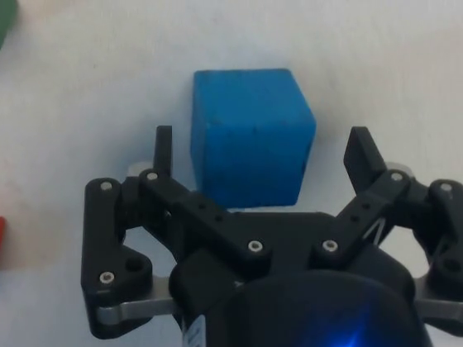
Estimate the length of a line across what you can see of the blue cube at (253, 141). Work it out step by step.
True span ≈ 6.7 cm
Edges: (251, 70), (255, 206)
Apparent span = √((255 - 251)² + (206 - 70)²) = 136 px
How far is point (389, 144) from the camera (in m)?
0.297
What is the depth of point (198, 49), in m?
0.241
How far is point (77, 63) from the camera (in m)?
0.238
